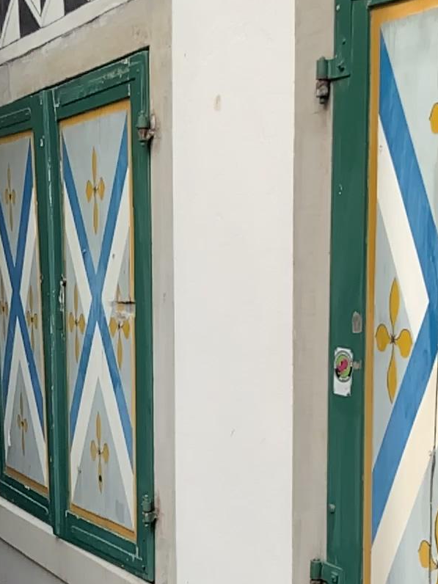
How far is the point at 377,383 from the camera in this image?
2.45m

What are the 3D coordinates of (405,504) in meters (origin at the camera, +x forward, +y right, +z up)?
(2.36, 0.37, -0.43)

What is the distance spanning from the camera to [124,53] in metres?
3.44

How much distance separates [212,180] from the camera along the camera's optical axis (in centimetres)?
301

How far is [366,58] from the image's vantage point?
2.45m

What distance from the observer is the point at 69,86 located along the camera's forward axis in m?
3.81

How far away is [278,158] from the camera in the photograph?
271 centimetres

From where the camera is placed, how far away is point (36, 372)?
4.16 meters

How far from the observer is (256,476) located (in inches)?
113

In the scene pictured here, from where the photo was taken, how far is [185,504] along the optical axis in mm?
3238

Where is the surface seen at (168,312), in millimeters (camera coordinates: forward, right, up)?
(3281, -141, -56)

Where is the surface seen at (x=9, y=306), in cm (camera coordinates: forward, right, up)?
(438, -79, -5)
